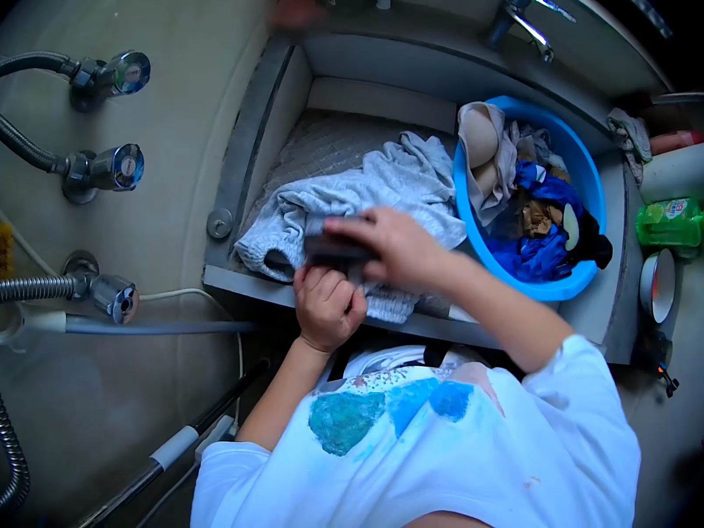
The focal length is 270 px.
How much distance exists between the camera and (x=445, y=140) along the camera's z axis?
53.0 centimetres

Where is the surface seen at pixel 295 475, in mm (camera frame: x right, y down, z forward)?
(-42, 171, 166)

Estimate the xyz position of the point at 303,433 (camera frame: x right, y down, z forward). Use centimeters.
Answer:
(-4.2, 15.5, 21.0)

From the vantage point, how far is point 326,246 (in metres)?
0.324

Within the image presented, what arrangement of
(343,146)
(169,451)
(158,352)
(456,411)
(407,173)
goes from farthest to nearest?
1. (343,146)
2. (407,173)
3. (158,352)
4. (169,451)
5. (456,411)

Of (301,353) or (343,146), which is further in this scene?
(343,146)

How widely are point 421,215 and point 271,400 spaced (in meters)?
0.329

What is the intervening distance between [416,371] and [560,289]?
35.0 cm

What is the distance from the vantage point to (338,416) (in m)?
0.226

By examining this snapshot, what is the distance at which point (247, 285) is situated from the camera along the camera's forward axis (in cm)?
37.6

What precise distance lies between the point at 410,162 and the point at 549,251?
309mm

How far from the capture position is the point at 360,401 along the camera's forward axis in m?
0.243

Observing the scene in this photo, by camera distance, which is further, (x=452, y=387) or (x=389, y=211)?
(x=389, y=211)

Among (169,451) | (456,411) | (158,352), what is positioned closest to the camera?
(456,411)

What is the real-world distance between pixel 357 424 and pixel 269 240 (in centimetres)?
24.3

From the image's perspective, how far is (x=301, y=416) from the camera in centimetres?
23.1

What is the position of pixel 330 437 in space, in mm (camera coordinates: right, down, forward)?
(-17, 154, 205)

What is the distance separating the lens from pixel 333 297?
1.023 feet

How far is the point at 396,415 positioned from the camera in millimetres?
222

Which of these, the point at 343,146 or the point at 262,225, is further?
the point at 343,146

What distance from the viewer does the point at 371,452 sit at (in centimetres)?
18.5

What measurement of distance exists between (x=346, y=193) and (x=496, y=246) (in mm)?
276

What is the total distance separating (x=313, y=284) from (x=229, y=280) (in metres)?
0.149
